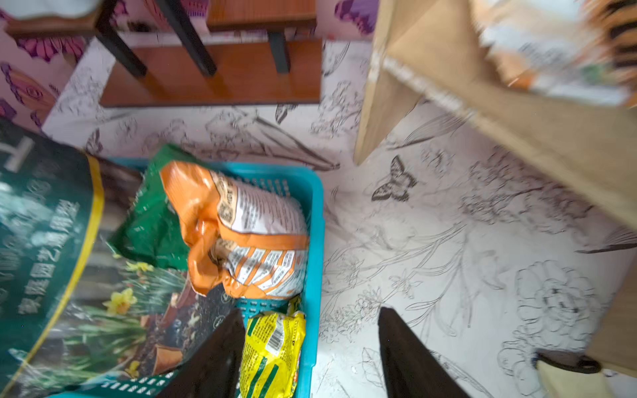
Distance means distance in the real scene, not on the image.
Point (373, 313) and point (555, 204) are 325 millimetres apart.
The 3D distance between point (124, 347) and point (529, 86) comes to 383 millimetres.
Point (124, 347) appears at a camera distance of 217 millimetres.
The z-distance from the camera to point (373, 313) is 322 millimetres.
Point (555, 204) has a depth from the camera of 346 millimetres.
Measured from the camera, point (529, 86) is 139 millimetres away.
